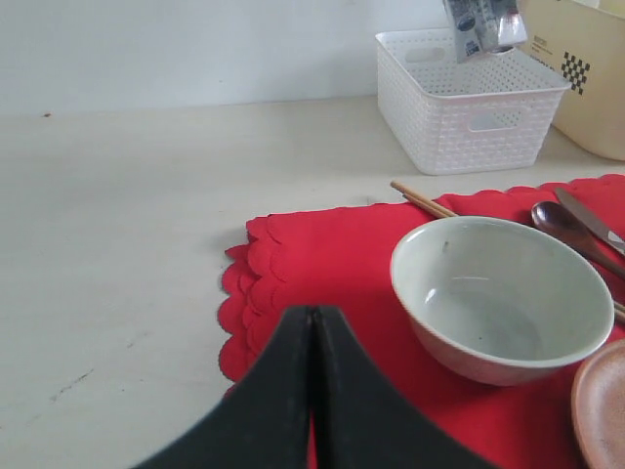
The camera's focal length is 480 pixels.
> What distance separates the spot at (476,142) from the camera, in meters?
0.483 m
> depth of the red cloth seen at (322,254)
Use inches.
15.4 in
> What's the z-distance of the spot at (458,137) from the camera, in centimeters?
47.5 cm
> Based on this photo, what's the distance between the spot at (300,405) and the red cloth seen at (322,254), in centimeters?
31.7 cm
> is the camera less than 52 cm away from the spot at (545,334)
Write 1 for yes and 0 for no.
1
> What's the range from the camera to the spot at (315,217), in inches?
17.0 in
